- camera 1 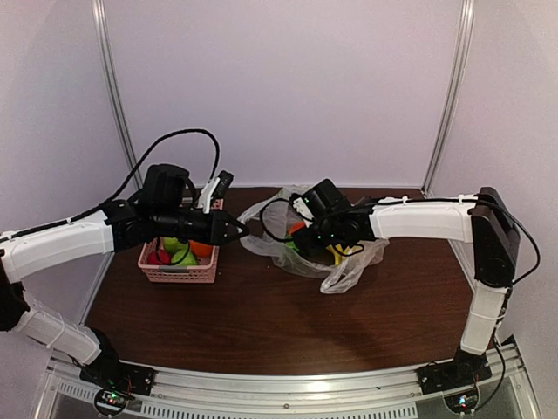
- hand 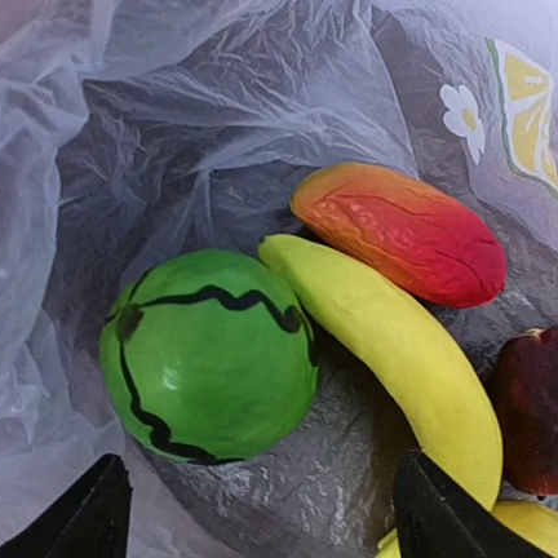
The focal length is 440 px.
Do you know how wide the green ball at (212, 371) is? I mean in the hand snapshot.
approx. 7.1 centimeters
